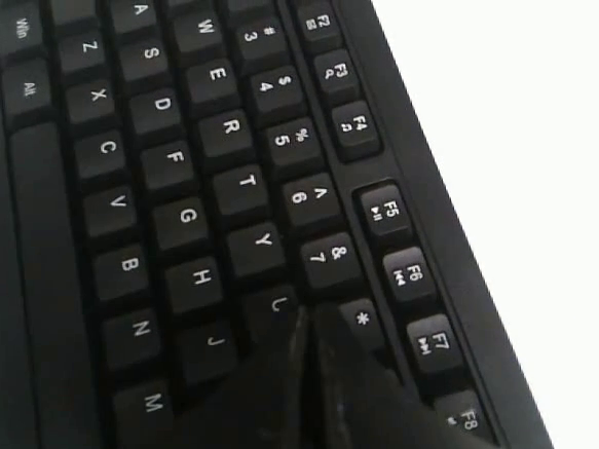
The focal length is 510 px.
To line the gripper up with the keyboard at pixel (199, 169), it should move 3.2 centimeters to the left and 3.7 centimeters up.
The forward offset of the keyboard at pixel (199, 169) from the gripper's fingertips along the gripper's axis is 4.8 centimeters.
